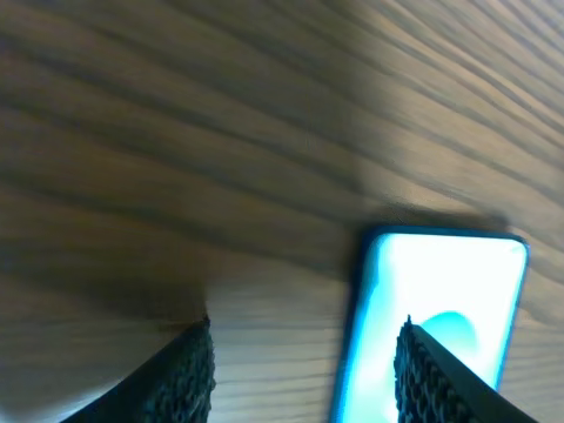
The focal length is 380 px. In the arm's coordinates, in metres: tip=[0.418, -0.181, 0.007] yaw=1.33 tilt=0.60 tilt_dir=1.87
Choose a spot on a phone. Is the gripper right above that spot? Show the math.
Phone: pixel (440, 276)
Spot straight below the gripper: (277, 322)
Error right in the picture ≈ 0.055 m
Error up in the picture ≈ 0.007 m
Picture right, in the arm's axes = (cos(yaw), sin(yaw)) = (cos(1.33), sin(1.33)) = (0.238, 0.971)
Picture up, in the arm's axes = (-sin(yaw), cos(yaw)) = (-0.971, 0.238)
Move = error right × picture right + error up × picture up = 0.055 × (0.238, 0.971) + 0.007 × (-0.971, 0.238) = (0.006, 0.055) m
Target = tip + move = (0.418, -0.181) + (0.006, 0.055) = (0.424, -0.126) m
Distance to move = √(0.006² + 0.055²) = 0.055 m
Lined up (within 0.02 m)? 0.055 ≥ 0.02, so no
